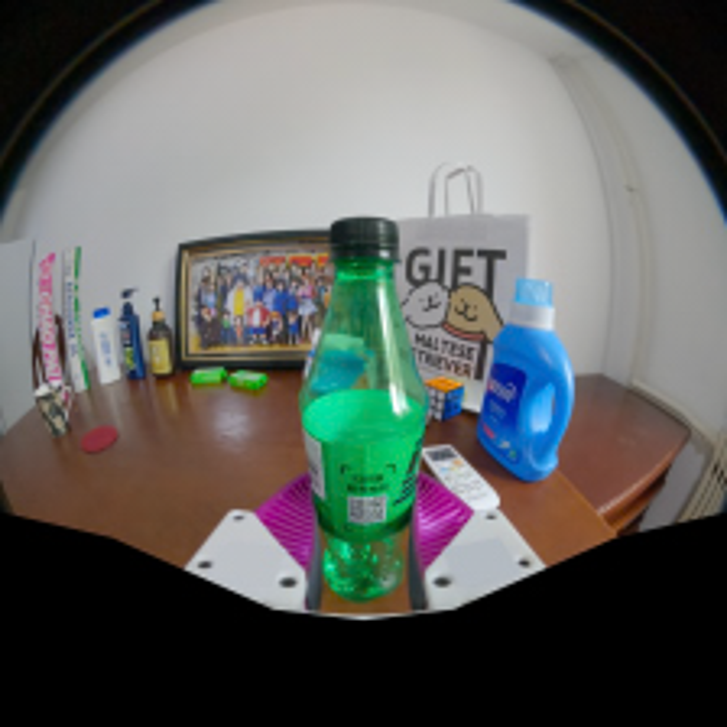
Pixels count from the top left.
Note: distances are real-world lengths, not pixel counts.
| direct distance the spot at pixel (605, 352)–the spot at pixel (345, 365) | 136.3 centimetres |
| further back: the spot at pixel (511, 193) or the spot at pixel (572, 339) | The spot at pixel (572, 339) |
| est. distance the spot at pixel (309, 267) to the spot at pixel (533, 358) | 57.0 centimetres |
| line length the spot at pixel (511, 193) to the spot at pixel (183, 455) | 108.1 centimetres |
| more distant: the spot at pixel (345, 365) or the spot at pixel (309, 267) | The spot at pixel (309, 267) |
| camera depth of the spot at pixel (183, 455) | 32.2 centimetres |
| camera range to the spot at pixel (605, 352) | 91.6 centimetres |
